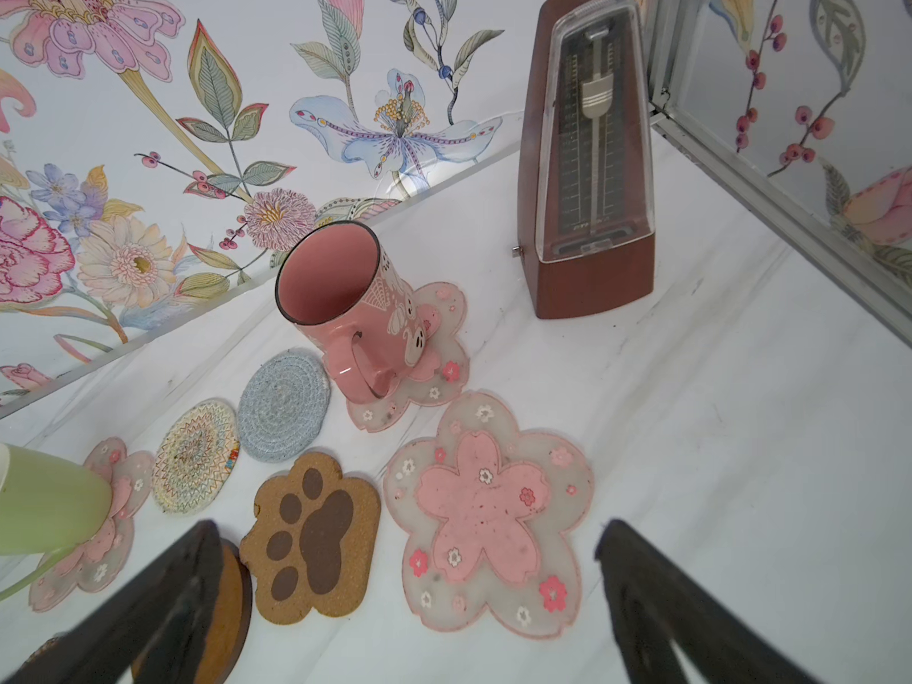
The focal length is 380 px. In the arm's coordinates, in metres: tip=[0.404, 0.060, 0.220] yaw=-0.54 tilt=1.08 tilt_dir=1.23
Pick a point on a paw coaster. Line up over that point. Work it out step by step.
Paw coaster: at (308, 547)
Spot straight below the gripper: (507, 569)
Gap right in the image ≈ -0.153 m
Gap up in the image ≈ 0.018 m
Image right, in the arm's axes = (cos(yaw), sin(yaw)) = (cos(-0.54), sin(-0.54)) = (0.858, -0.514)
Image up, in the arm's axes = (-sin(yaw), cos(yaw)) = (0.514, 0.858)
Move = gap right · image right + gap up · image up = -0.153 · (0.858, -0.514) + 0.018 · (0.514, 0.858) = (-0.122, 0.094) m
New position = tip + move = (0.404, 0.060) + (-0.122, 0.094) = (0.282, 0.154) m
Length of the move = √((-0.122)² + 0.094²) = 0.154 m
Lined up before the move (within 0.02 m)? 0.154 ≥ 0.02, so no
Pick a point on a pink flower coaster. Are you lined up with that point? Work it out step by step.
Pink flower coaster: at (490, 488)
Spot straight below the gripper: (507, 569)
Gap right in the image ≈ -0.005 m
Gap up in the image ≈ 0.048 m
Image right, in the arm's axes = (cos(yaw), sin(yaw)) = (cos(-0.54), sin(-0.54)) = (0.858, -0.514)
Image up, in the arm's axes = (-sin(yaw), cos(yaw)) = (0.514, 0.858)
Move = gap right · image right + gap up · image up = -0.005 · (0.858, -0.514) + 0.048 · (0.514, 0.858) = (0.020, 0.044) m
New position = tip + move = (0.404, 0.060) + (0.020, 0.044) = (0.424, 0.104) m
Length of the move = √(0.020² + 0.044²) = 0.048 m
Lined up (within 0.02 m)? 0.048 ≥ 0.02, so no
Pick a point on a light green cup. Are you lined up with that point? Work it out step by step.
Light green cup: at (23, 502)
Spot straight below the gripper: (507, 569)
Gap right in the image ≈ -0.387 m
Gap up in the image ≈ 0.052 m
Image right, in the arm's axes = (cos(yaw), sin(yaw)) = (cos(-0.54), sin(-0.54)) = (0.858, -0.514)
Image up, in the arm's axes = (-sin(yaw), cos(yaw)) = (0.514, 0.858)
Move = gap right · image right + gap up · image up = -0.387 · (0.858, -0.514) + 0.052 · (0.514, 0.858) = (-0.305, 0.244) m
New position = tip + move = (0.404, 0.060) + (-0.305, 0.244) = (0.099, 0.304) m
Length of the move = √((-0.305)² + 0.244²) = 0.391 m
Lined up (within 0.02 m)? 0.391 ≥ 0.02, so no
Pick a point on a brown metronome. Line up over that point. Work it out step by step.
Brown metronome: at (585, 250)
Spot straight below the gripper: (507, 569)
Gap right in the image ≈ 0.091 m
Gap up in the image ≈ 0.181 m
Image right, in the arm's axes = (cos(yaw), sin(yaw)) = (cos(-0.54), sin(-0.54)) = (0.858, -0.514)
Image up, in the arm's axes = (-sin(yaw), cos(yaw)) = (0.514, 0.858)
Move = gap right · image right + gap up · image up = 0.091 · (0.858, -0.514) + 0.181 · (0.514, 0.858) = (0.171, 0.109) m
New position = tip + move = (0.404, 0.060) + (0.171, 0.109) = (0.575, 0.169) m
Length of the move = √(0.171² + 0.109²) = 0.203 m
Lined up before the move (within 0.02 m)? 0.203 ≥ 0.02, so no
